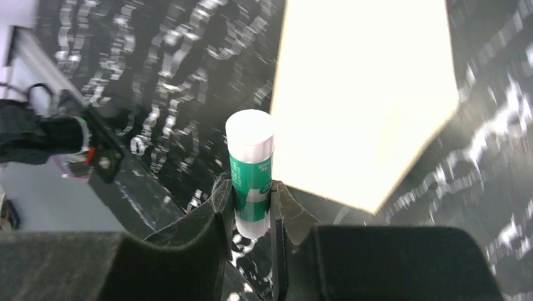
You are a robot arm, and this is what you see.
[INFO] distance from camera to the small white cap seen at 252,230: 6 inches
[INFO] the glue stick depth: 4 inches
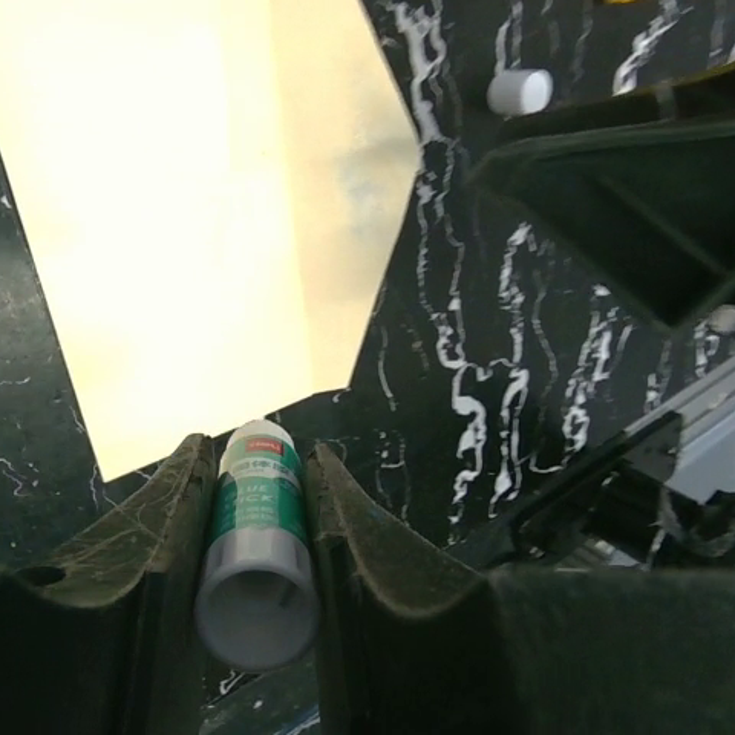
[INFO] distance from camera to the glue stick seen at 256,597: 4 inches
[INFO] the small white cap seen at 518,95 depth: 12 inches
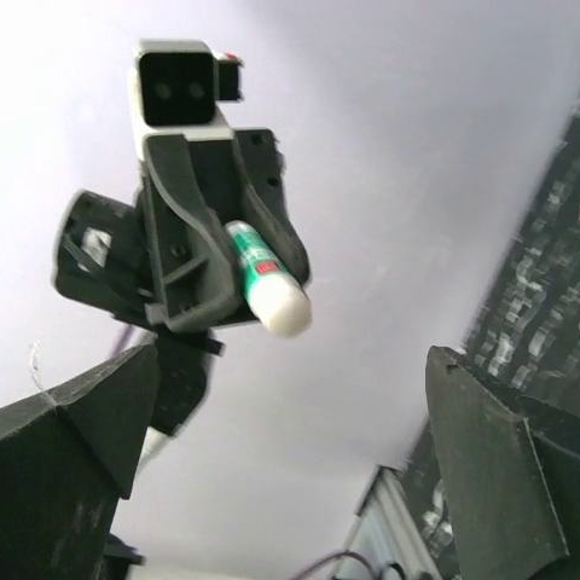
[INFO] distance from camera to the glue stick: 7 inches
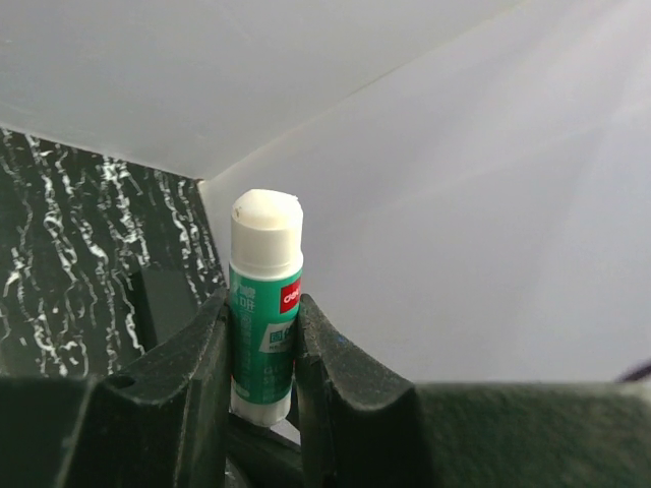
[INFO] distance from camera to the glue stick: 4 inches
